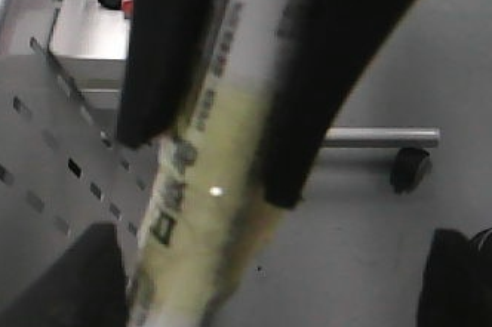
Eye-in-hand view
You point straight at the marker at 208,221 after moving 1.1 centimetres left and 0.9 centimetres up.
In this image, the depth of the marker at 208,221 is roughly 11.5 centimetres.
